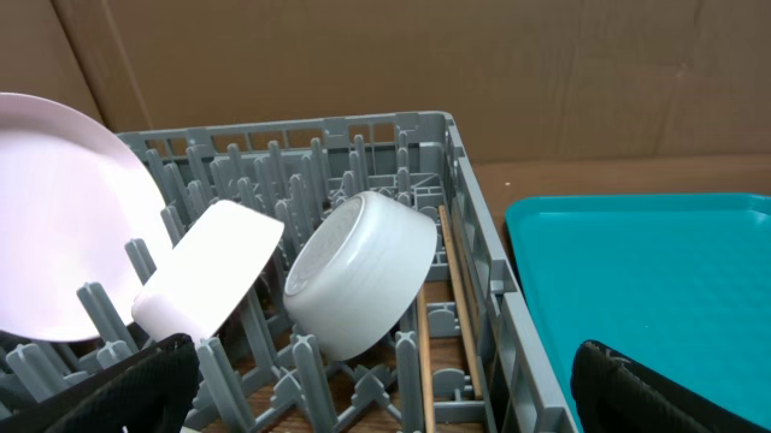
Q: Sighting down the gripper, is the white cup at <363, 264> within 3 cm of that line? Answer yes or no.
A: No.
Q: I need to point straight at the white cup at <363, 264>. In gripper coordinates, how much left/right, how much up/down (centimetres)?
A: Left by 1.3 cm; down by 4.8 cm.
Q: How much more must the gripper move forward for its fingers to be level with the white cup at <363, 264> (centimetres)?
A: Around 11.6 cm.
